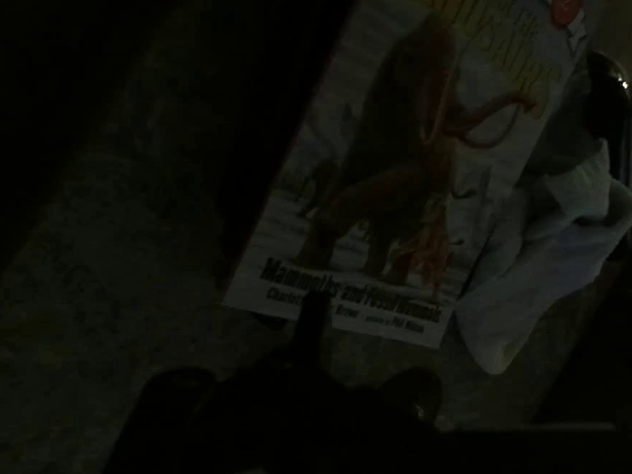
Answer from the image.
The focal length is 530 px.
Question: What's the depth of the spot at (7, 386) in this frame (centimetres)? Digits only.
Answer: 25

Question: I need to know: is the spot at (463, 423) nearer the camera than the spot at (410, 144) is?
Answer: No

Question: Depth reading at the spot at (144, 170) (centimetres)? Digits only.
Answer: 24

Question: How far is the spot at (0, 386) from where the picture was taken (centimetres)? Digits only.
Answer: 24

Question: Please report the distance between the lens and the spot at (167, 346). [centimetres] Digits only.
Answer: 28

Question: Compute the depth of the spot at (123, 397) in camera coordinates. [centimetres] Digits only.
Answer: 28

